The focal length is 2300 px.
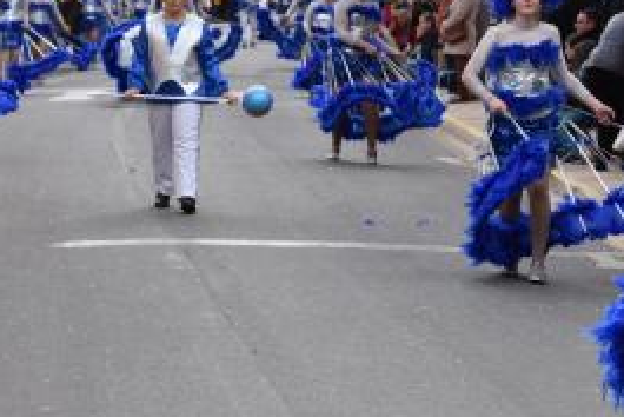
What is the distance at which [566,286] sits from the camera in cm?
1399

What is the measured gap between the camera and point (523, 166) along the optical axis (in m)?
13.8

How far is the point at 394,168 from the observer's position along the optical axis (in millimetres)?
22442

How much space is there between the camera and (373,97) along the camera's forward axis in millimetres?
23041

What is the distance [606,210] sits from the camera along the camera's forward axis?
46.8ft

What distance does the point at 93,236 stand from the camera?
15.8m

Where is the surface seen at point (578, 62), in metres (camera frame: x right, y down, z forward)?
(2.64, -1.45, 22.77)

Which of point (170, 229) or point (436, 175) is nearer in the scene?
point (170, 229)

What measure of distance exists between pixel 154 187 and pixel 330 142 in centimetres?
652

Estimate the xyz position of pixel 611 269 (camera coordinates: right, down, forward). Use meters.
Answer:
(1.95, 0.40, 14.98)

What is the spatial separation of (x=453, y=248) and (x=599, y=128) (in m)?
6.02

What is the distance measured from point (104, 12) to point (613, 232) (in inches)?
1379

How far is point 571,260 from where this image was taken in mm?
15404

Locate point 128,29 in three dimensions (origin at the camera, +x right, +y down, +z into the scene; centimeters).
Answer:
(-146, -142, 1835)

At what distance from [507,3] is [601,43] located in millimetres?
6165

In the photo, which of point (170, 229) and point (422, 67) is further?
point (422, 67)

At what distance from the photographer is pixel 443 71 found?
33565 mm

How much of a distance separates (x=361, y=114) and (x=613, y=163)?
3.75m

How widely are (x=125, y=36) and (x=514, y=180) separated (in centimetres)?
542

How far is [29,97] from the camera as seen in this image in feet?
115
